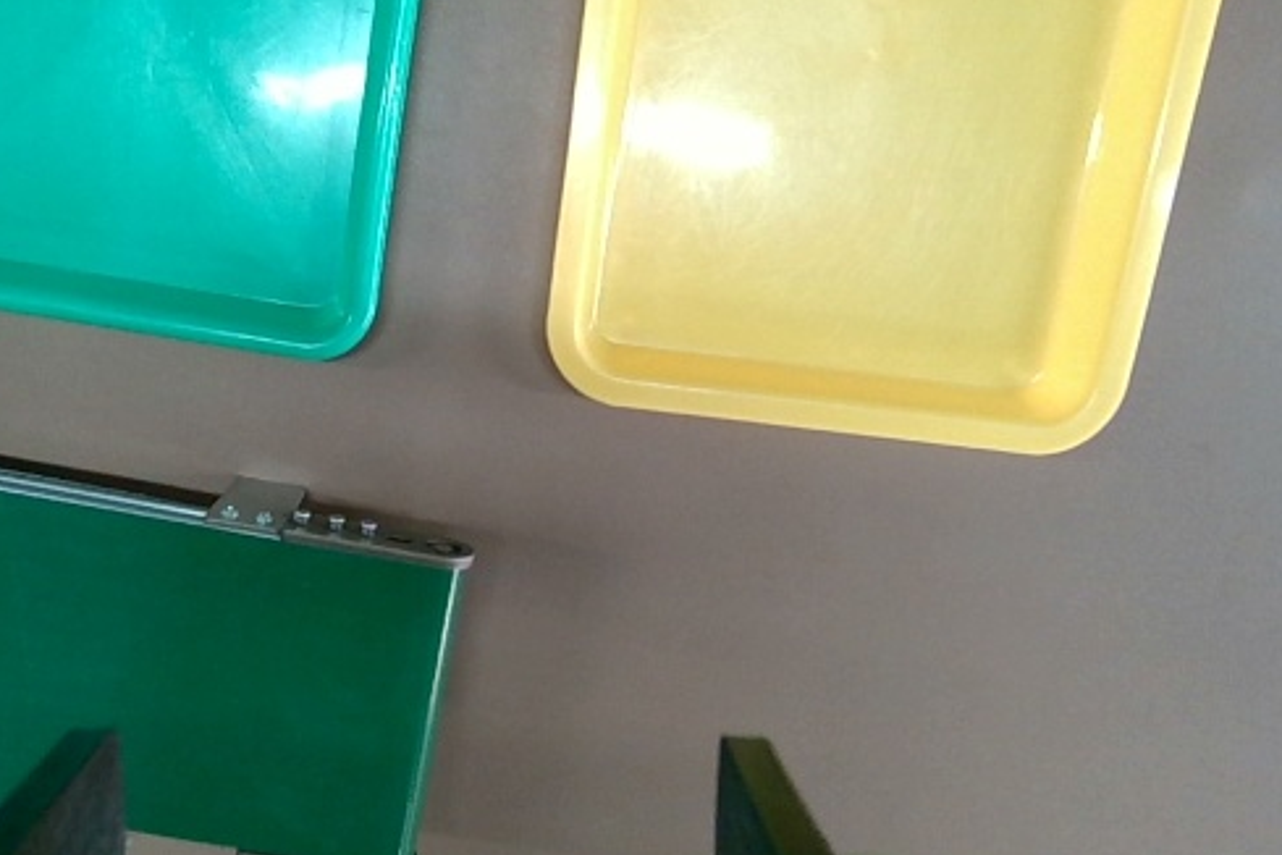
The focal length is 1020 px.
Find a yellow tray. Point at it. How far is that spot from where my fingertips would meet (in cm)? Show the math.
Where the fingertips would meet: pixel (430, 762), depth ≈ 16.4 cm
Yellow tray: pixel (900, 14), depth ≈ 45.1 cm
Forward = object depth − fingertip depth = 45.1 − 16.4 = 28.7 cm
Right of the fingertips ≈ 19.1 cm
Down from the fingertips ≈ -22.9 cm
Straight-line distance = √(forward² + right² + down²) = √(28.7² + 19.1² + (-22.9)²) = 41.4 cm
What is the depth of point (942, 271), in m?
0.473
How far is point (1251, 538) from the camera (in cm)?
49.7
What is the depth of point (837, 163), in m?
0.465
